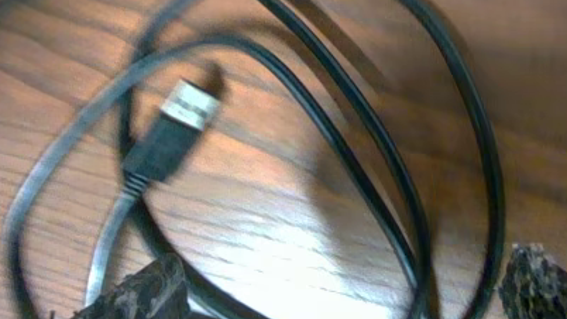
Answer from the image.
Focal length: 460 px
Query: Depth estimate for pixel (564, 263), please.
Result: Seen from the camera, pixel (564, 263) lies at a depth of 11.9 cm.
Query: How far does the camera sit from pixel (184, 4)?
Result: Seen from the camera, pixel (184, 4) lies at a depth of 15.6 cm.
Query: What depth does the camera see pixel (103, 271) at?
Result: The distance from the camera to pixel (103, 271) comes out to 16.6 cm.
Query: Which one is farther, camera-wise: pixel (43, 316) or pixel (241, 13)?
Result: Comparing pixel (43, 316) with pixel (241, 13), the object at greater depth is pixel (43, 316).
